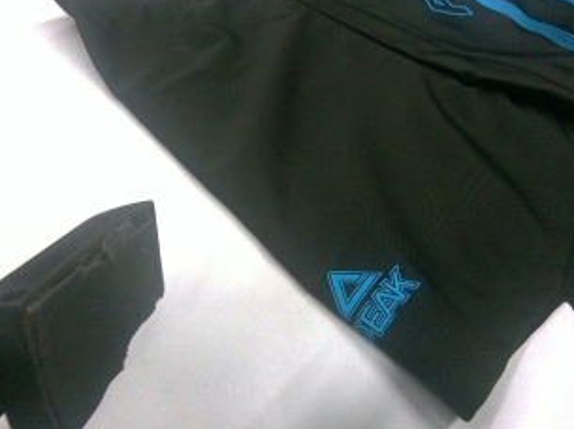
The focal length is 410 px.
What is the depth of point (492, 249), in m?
0.18
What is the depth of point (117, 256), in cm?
7.2
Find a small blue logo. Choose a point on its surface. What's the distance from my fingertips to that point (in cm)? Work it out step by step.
Where the fingertips would meet: at (358, 230), depth: about 11.4 cm
Small blue logo: at (352, 283), depth: about 16.2 cm
Forward = object depth - fingertip depth = 16.2 - 11.4 = 4.8 cm
Right of the fingertips: about 0.2 cm
Down from the fingertips: about 2.4 cm
Distance = sqrt(forward^2 + right^2 + down^2) = sqrt(4.8^2 + 0.2^2 + 2.4^2) = 5.4 cm
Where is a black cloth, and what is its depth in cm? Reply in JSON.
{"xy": [405, 130], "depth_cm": 22.3}
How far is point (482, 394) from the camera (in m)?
0.14
